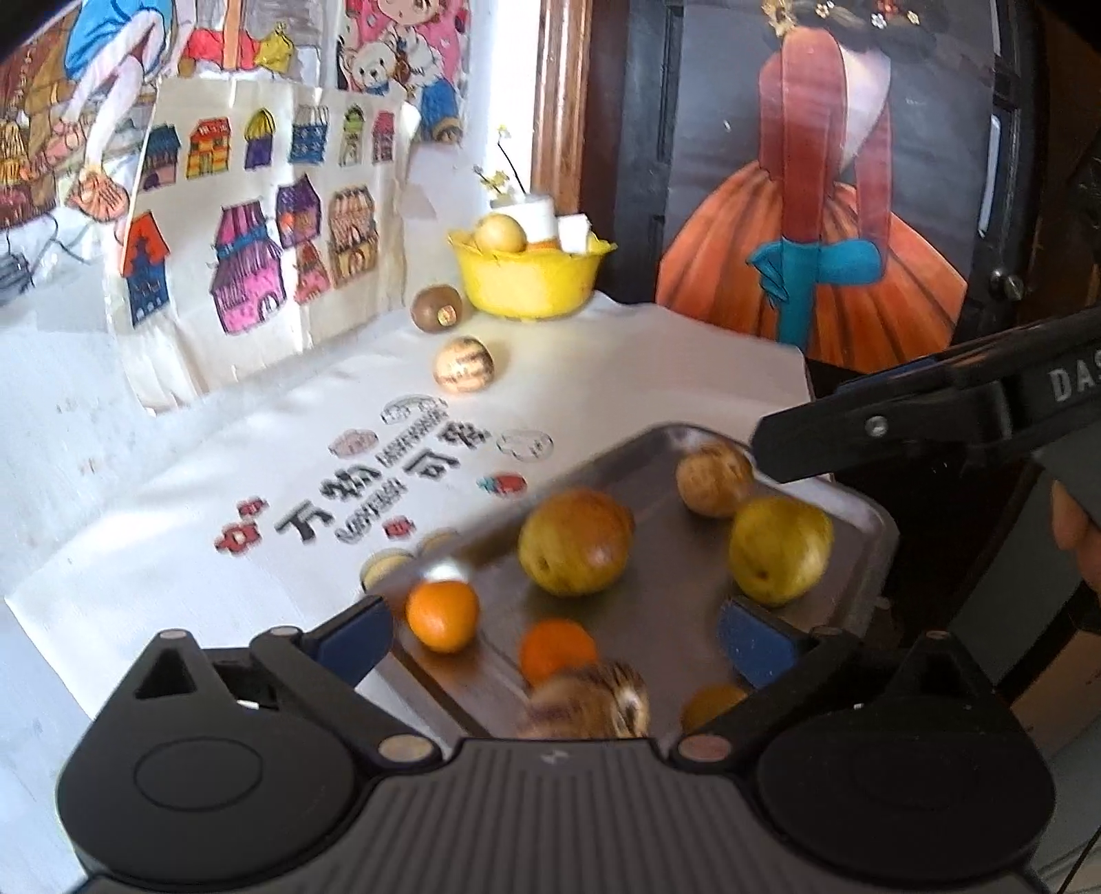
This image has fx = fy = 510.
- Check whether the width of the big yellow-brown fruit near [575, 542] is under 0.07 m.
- Yes.
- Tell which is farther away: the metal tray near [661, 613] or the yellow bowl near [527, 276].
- The yellow bowl, by depth.
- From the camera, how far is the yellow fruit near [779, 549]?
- I'd estimate 23 cm.
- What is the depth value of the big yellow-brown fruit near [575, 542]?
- That's 23 cm.
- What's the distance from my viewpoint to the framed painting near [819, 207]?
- About 72 cm.
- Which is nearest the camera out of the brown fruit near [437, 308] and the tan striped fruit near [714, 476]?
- Looks like the tan striped fruit.
